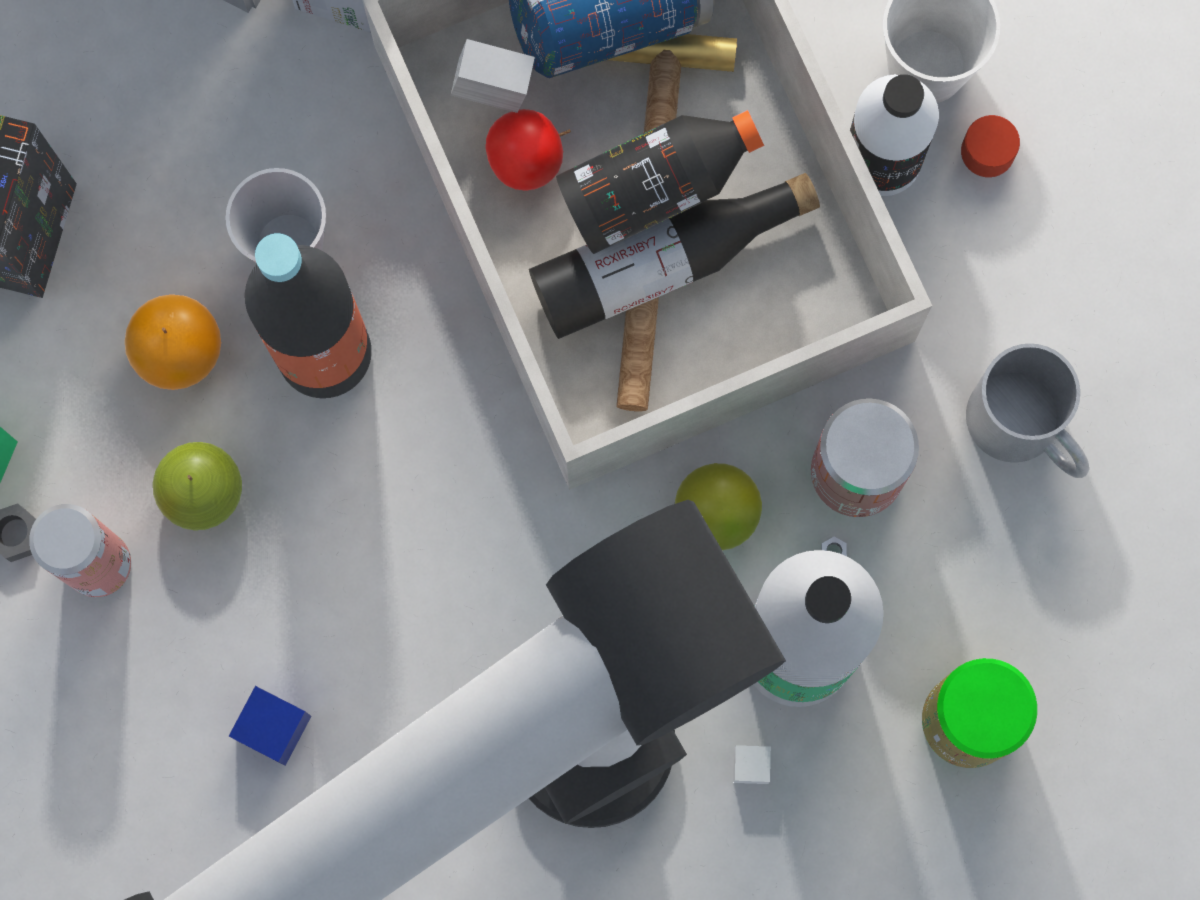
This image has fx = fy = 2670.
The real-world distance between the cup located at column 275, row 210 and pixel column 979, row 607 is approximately sixty-four centimetres.
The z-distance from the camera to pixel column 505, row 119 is two hundred eleven centimetres.
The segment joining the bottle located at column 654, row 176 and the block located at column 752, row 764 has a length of forty-five centimetres.
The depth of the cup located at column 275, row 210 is two hundred fourteen centimetres.
